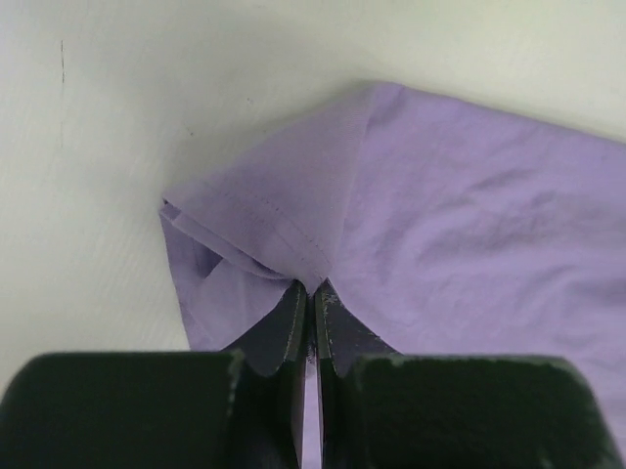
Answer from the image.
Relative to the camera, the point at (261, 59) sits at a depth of 16.9 cm.
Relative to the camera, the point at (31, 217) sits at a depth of 17.2 cm.
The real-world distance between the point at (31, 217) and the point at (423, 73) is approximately 19.2 cm.
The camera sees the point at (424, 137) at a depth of 18.1 cm.
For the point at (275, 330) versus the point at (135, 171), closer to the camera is the point at (275, 330).
